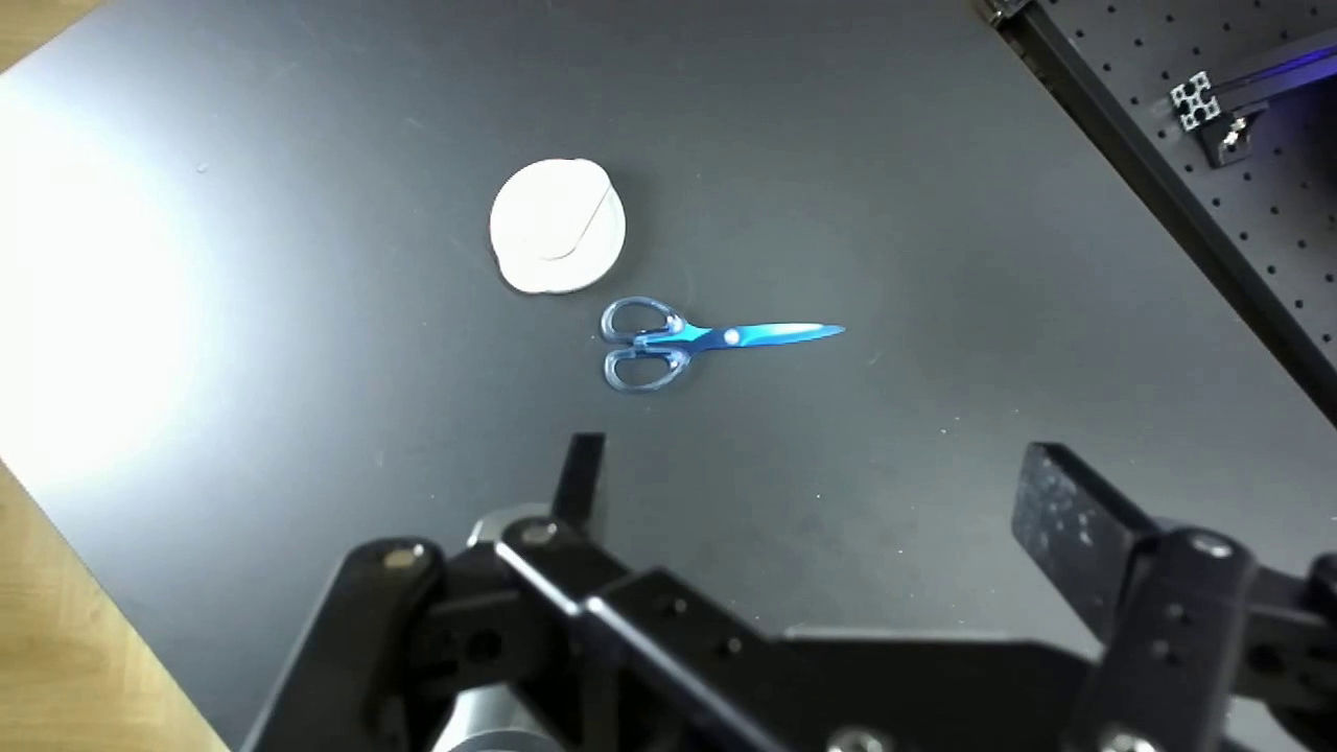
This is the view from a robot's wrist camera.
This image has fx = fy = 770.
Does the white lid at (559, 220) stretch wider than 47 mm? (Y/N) Y
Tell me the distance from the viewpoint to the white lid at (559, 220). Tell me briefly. In this image, the depth of the white lid at (559, 220) is roughly 496 mm.
